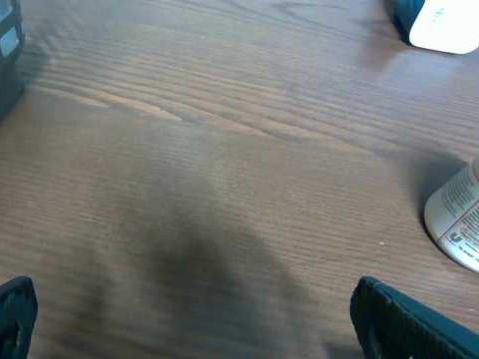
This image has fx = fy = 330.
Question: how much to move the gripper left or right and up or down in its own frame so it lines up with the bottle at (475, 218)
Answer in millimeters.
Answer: Right by 165mm and down by 31mm

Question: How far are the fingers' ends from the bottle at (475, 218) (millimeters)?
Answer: About 189mm

